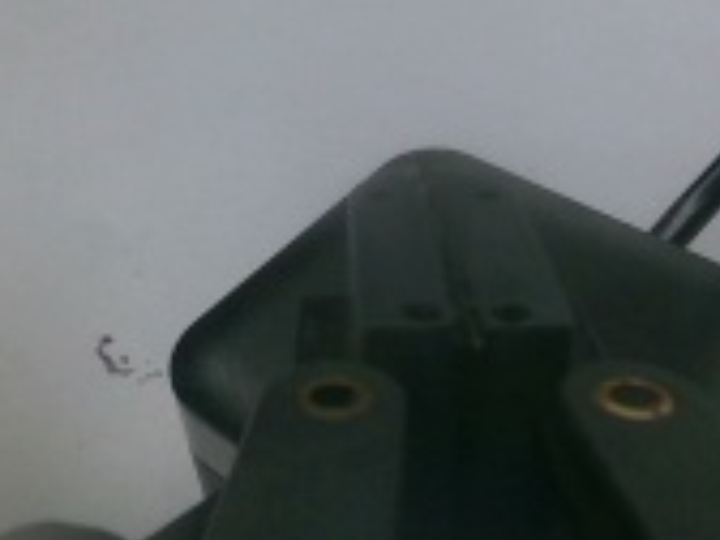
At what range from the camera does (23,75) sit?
0.878 ft

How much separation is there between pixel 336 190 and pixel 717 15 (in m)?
0.131

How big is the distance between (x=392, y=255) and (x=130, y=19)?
0.221 meters

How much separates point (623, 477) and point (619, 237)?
0.165 feet

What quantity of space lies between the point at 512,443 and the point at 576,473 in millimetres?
13

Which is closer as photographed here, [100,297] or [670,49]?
[100,297]

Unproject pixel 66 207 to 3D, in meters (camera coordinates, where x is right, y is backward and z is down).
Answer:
(-0.072, -0.226, -0.015)

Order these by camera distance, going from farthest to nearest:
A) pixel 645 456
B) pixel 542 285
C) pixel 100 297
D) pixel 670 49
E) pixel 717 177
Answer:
pixel 670 49 → pixel 100 297 → pixel 717 177 → pixel 542 285 → pixel 645 456

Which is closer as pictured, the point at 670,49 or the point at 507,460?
the point at 507,460

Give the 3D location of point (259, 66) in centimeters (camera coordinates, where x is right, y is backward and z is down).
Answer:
(-2.9, -26.4, -5.9)

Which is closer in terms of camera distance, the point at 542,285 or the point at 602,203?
the point at 542,285

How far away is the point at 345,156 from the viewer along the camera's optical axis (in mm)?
233

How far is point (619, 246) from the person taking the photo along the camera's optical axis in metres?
0.107

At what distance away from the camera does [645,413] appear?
0.070m

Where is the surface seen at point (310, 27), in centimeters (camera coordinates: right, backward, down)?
(-1.5, -27.8, -7.4)

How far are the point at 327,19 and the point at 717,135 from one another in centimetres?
11.8

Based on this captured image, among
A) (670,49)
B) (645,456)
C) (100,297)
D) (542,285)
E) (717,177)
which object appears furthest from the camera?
(670,49)

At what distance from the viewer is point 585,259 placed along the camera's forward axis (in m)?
0.105

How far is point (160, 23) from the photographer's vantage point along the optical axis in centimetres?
28.4

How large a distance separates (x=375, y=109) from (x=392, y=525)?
0.196 meters

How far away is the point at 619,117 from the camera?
9.36 inches

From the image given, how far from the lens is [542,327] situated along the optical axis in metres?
0.080

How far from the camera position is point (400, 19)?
27.7cm
